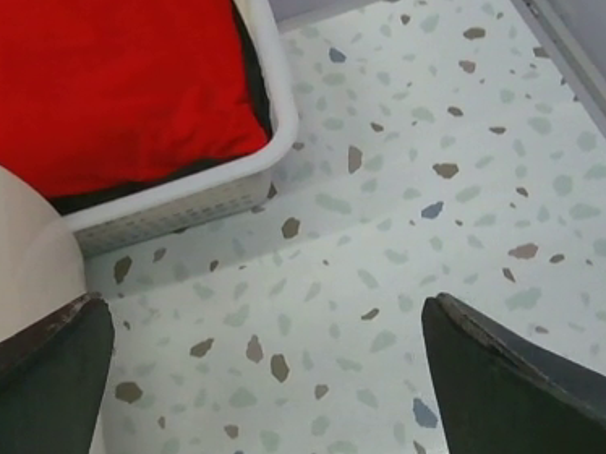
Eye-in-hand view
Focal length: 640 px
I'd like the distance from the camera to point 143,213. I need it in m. about 0.445 m
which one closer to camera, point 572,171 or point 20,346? point 20,346
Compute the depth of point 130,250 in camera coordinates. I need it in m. about 0.517 m
